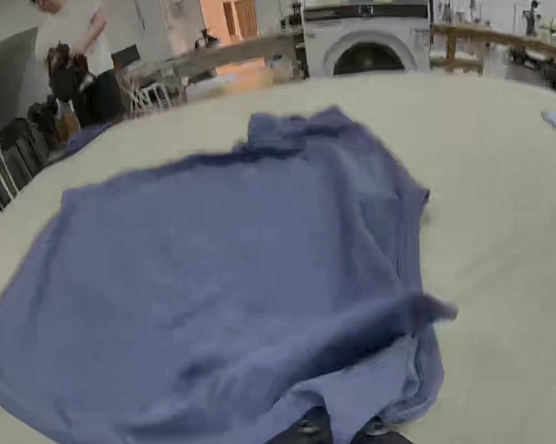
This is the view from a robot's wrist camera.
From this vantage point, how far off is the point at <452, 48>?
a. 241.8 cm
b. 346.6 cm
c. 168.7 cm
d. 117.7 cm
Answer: d
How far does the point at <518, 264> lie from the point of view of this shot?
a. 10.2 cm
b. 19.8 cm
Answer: b
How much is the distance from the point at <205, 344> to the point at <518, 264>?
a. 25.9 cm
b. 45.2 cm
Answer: a
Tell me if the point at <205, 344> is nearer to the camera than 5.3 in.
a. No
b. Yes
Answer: a
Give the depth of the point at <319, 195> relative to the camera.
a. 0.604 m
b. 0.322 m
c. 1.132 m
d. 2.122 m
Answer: b
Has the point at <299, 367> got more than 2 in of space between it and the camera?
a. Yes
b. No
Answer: a
